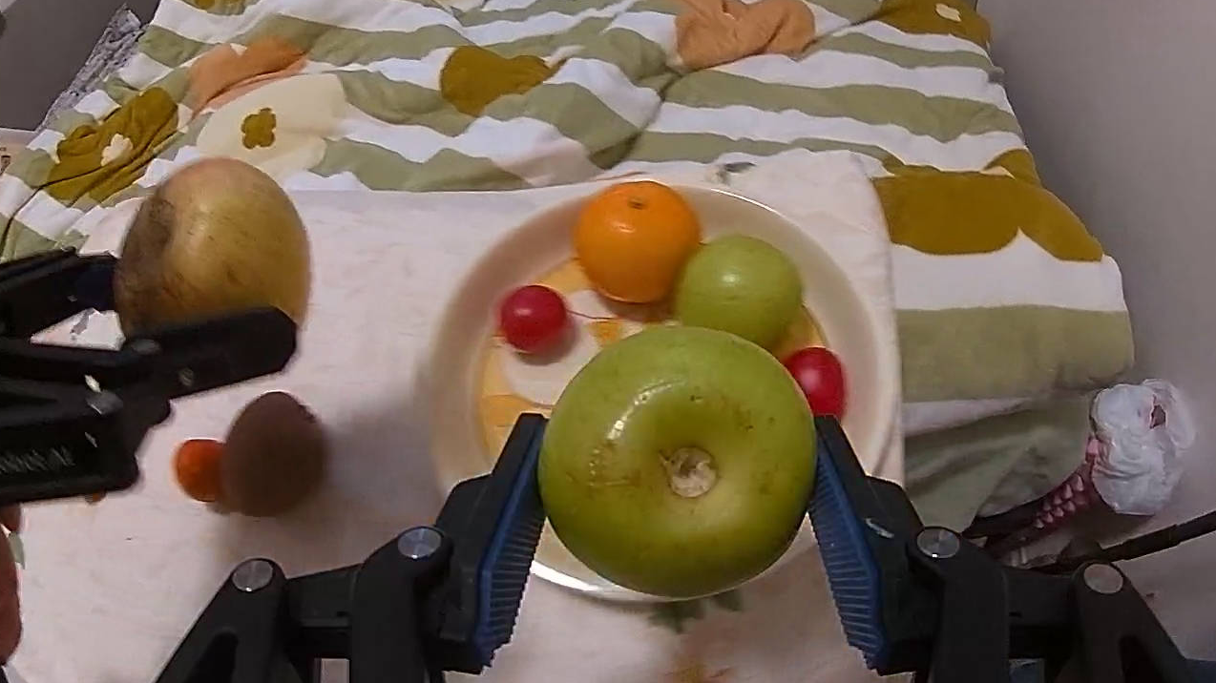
If the aim is to nudge the brown kiwi so it ends up further from the large orange at [638, 231], should the gripper contact the brown kiwi on its right or left side from the camera's perspective? right
If fog creeps into the image from the bottom edge, which of the large orange at [638, 231] or the brown kiwi is swallowed first? the brown kiwi
Looking from the camera, where would a wedge on the brown kiwi stop it from drifting sideways into the large orange at [638, 231], right or left? right
Trimming the picture strip by strip from its bottom, does the brown kiwi survive longer than the large orange at [638, 231]? no
